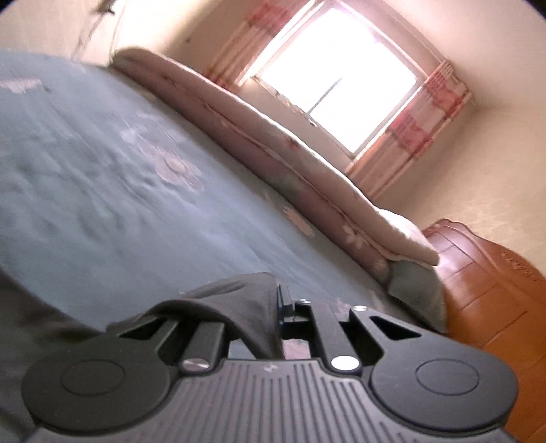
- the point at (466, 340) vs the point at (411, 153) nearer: the point at (466, 340)
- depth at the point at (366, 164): 90.9 inches
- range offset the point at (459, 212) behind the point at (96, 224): 52.1 inches
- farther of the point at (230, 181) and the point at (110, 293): the point at (230, 181)
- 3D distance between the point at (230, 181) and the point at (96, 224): 18.9 inches
